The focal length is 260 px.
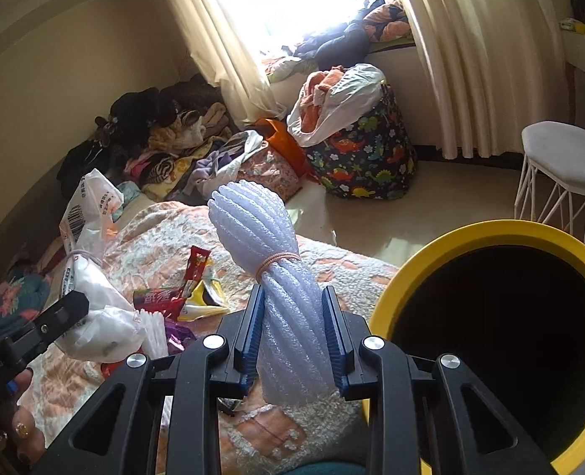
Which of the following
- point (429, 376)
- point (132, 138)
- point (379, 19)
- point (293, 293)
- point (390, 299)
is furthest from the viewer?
point (132, 138)

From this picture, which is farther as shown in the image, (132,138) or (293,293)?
(132,138)

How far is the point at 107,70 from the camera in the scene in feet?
5.01

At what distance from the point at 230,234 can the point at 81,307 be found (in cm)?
11.3

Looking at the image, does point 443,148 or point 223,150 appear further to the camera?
point 223,150

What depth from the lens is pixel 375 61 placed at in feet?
3.26

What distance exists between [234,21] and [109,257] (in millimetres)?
1508

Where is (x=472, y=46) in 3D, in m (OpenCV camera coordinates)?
(0.681, -0.716, 0.581)

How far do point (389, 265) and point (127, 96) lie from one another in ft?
6.58

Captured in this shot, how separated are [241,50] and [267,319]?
170.4 centimetres

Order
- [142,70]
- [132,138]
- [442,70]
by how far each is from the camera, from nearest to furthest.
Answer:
[442,70] < [132,138] < [142,70]

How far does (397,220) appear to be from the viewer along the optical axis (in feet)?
3.34

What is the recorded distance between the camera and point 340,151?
1018 mm

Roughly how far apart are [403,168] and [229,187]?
106.8cm

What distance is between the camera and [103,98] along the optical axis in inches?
62.61

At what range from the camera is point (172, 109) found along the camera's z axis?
1.40 metres

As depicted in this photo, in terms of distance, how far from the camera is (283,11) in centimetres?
151.9

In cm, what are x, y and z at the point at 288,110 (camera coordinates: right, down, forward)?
(-2.8, -86.3, 160.9)

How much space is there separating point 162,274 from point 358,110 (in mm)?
857

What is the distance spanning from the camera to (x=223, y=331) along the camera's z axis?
0.09 meters

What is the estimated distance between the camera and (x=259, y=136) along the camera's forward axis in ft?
4.76

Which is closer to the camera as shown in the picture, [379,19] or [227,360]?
[227,360]

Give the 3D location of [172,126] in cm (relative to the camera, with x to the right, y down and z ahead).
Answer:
(-79.0, -72.2, 143.9)
